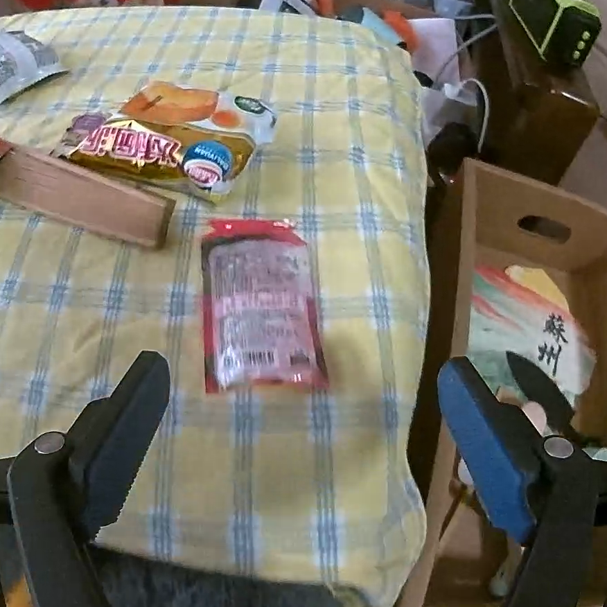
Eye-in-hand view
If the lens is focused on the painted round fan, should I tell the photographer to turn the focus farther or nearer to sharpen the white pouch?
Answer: nearer
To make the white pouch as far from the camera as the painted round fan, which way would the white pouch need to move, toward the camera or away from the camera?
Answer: away from the camera
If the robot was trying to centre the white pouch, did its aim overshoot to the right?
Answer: yes
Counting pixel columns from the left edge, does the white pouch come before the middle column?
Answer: yes
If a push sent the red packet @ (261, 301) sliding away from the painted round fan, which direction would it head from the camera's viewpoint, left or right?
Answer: left
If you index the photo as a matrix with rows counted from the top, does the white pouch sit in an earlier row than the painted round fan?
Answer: yes
